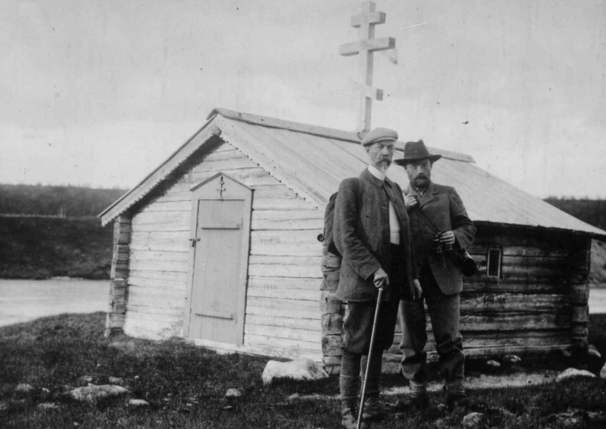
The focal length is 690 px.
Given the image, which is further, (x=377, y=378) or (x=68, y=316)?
(x=68, y=316)

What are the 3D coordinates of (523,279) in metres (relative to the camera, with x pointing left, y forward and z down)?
(-3.43, 10.77, 1.00)

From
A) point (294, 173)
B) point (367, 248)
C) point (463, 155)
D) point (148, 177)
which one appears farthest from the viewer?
point (463, 155)

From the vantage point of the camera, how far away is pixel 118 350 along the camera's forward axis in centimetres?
980

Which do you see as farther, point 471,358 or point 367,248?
point 471,358

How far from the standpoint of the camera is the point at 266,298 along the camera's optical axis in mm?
9520

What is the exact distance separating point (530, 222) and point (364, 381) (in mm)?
6201

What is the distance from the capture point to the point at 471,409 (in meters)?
5.87

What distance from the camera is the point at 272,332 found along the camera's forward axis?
936cm

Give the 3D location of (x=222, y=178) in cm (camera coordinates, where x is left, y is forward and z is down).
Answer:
(121, 1034, -55)

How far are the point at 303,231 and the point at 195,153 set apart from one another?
8.89ft

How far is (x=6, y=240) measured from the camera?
927 inches

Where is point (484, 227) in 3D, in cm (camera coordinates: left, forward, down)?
(-264, 1006, 19)

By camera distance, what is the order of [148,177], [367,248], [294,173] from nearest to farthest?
[367,248]
[294,173]
[148,177]

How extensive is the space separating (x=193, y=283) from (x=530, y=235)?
17.4 feet

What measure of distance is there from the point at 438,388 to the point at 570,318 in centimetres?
486

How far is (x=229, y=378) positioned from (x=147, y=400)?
1.37 meters

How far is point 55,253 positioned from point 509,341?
18207 millimetres

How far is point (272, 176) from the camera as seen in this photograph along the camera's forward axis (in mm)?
9222

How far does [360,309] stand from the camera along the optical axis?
5.40 meters

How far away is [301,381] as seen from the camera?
7456 mm

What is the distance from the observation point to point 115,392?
6.75 metres

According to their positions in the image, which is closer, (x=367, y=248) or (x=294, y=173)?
(x=367, y=248)
